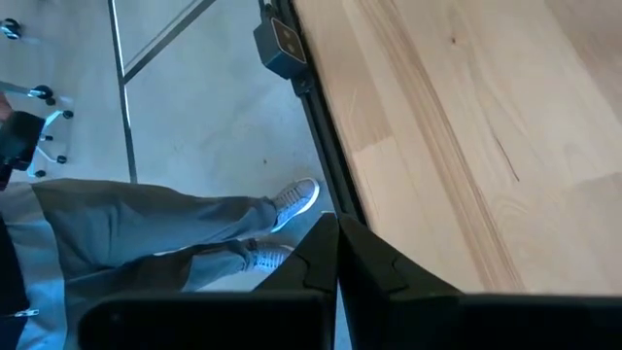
depth reading for the spot at pixel 145,109	2.00 metres
depth reading for the spot at pixel 552,119	0.23 metres
depth reading for the spot at pixel 433,77	0.27 metres
depth reading for the spot at pixel 252,143	1.49 metres
